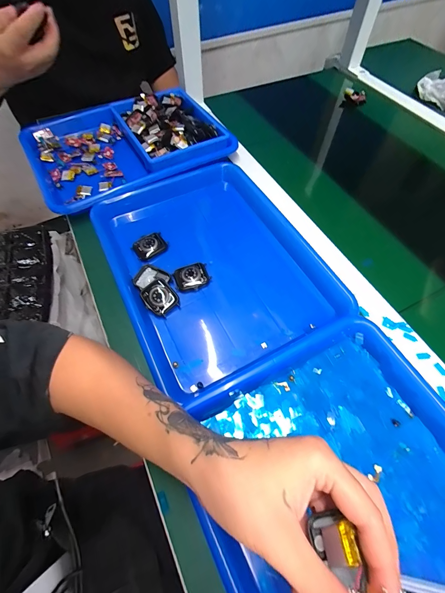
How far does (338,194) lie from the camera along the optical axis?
1.00 m

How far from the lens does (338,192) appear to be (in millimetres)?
994

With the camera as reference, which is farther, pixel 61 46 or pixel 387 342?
pixel 61 46

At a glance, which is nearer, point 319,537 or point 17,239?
point 319,537

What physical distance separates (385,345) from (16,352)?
0.38 meters

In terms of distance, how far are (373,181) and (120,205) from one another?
4.775ft

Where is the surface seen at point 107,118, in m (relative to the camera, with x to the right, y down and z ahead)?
(-0.219, -0.338, 0.518)

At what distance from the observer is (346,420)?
0.907 feet

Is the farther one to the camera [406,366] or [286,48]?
[286,48]

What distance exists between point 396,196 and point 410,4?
2.686ft

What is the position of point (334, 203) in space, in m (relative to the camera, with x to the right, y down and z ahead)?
(0.423, -0.352, 1.025)

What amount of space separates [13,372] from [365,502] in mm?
292

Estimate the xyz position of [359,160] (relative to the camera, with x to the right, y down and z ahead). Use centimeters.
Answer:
(67.1, -66.4, 133.3)

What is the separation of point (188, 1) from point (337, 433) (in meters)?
0.69

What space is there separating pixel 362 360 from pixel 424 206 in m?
1.60

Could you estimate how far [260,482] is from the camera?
16.7 centimetres

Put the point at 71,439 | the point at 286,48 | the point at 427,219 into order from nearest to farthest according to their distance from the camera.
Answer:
the point at 71,439 → the point at 286,48 → the point at 427,219

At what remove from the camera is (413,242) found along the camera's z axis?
4.801ft

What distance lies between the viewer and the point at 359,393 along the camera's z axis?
293 millimetres

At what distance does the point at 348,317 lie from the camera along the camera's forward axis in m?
0.31

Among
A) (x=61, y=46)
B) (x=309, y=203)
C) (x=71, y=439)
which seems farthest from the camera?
(x=309, y=203)

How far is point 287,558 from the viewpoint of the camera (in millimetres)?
150

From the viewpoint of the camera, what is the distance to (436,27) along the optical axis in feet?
4.34
